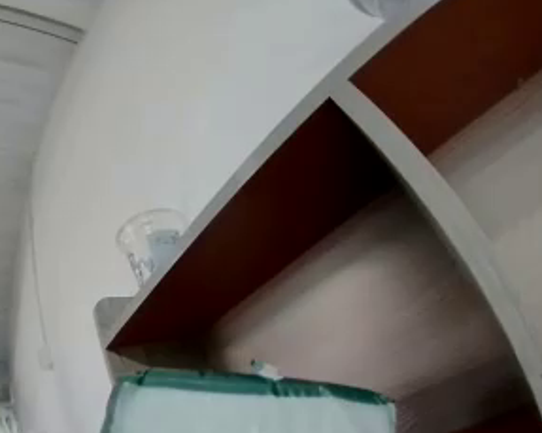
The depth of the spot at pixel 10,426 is 2784mm.
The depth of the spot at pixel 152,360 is 274mm.
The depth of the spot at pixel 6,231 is 1715mm.
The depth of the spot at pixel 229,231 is 195mm.
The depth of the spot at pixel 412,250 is 224mm.
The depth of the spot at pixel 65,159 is 948mm.
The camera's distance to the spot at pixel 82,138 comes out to 830mm.
